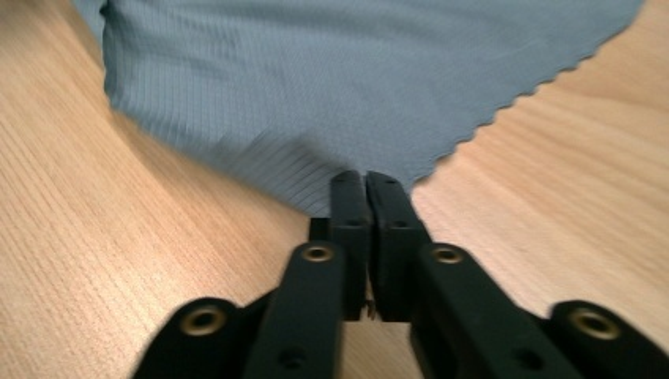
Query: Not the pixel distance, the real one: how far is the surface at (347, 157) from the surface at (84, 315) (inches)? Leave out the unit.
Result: 3.9
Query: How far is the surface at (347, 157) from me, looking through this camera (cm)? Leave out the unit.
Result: 12.1
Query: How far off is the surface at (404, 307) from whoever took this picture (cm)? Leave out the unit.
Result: 7.8
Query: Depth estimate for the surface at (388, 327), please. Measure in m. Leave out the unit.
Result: 0.106
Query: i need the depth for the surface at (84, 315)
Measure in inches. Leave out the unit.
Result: 4.3
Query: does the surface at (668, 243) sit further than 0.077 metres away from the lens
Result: yes
